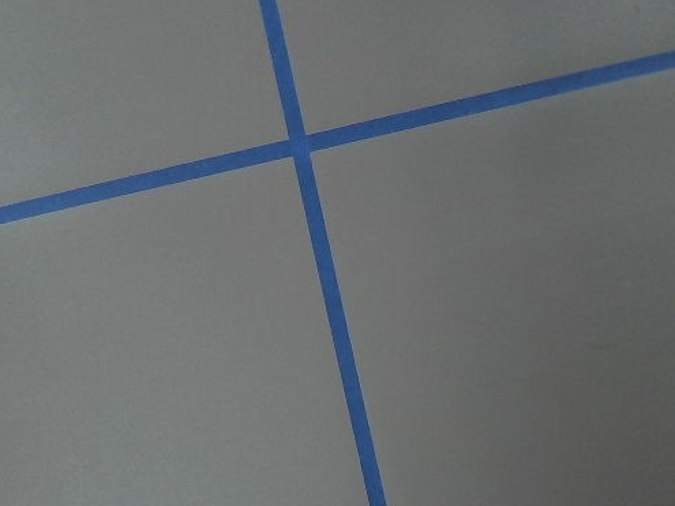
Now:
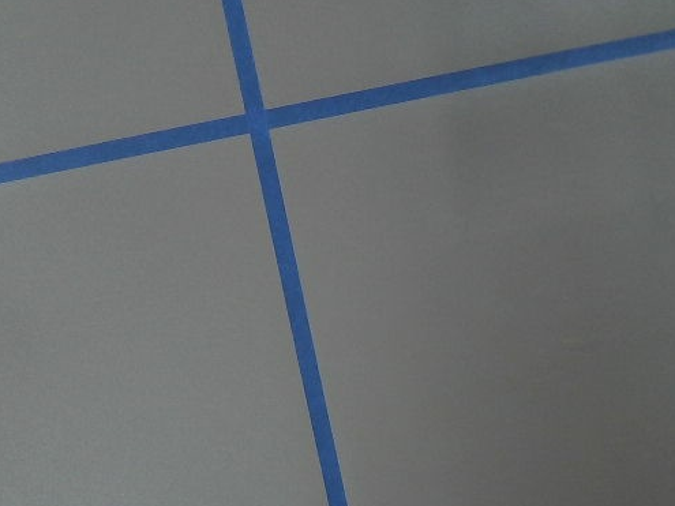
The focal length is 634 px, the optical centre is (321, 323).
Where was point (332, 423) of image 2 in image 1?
[368, 415]
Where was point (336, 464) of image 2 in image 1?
[372, 452]
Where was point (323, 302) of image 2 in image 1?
[360, 304]
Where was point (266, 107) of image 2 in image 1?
[308, 132]
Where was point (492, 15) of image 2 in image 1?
[511, 43]
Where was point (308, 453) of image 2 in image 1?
[347, 442]
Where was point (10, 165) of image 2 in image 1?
[88, 190]
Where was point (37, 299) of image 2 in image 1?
[110, 304]
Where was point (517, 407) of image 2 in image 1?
[541, 401]
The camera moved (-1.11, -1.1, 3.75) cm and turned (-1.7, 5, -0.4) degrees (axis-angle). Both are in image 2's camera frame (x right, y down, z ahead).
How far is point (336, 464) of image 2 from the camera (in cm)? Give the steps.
Match in image 1: (372, 452)
Lens distortion: small
With the camera's turn undone = (372, 452) rotated by (1.7, -5, 0.4) degrees = (316, 432)
Shift in y = 432 - 464 = -32 px
Pixels from centre = 432 - 323 = 109 px
Depth = (focal length · move down - pixels from centre · move ahead) / shift = (634 · (-1.1) - 109 · 3.75) / (-32) = (-697.4 - 408.75) / (-32) = -1106.15 / (-32) = 34.6 cm
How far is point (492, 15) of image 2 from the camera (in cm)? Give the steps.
Match in image 1: (511, 43)
Lens distortion: small
With the camera's turn undone = (511, 43) rotated by (1.7, -5, 0.4) degrees = (456, 28)
Shift in x = 456 - 492 = -36 px
Pixels from centre = 456 - 321 = 135 px
Depth = (focal length · move right - pixels from centre · move ahead) / shift = (634 · (-1.11) - 135 · 3.75) / (-36) = (-703.74 - 506.25) / (-36) = -1209.99 / (-36) = 33.6 cm
